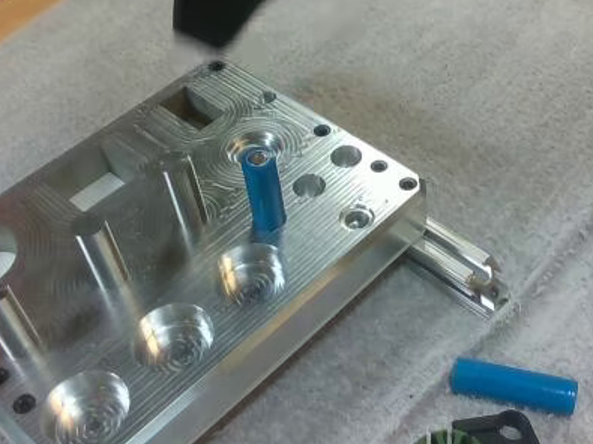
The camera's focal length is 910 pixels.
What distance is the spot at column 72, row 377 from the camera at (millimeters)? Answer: roughly 439 mm
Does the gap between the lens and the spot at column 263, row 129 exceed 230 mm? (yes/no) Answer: yes
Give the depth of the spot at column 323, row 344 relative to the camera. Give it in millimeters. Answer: roughly 498 mm
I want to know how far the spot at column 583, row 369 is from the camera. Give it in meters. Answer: roughly 0.469 m
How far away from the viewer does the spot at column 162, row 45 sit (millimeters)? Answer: roughly 689 mm
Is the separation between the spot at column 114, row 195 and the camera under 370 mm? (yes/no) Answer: no
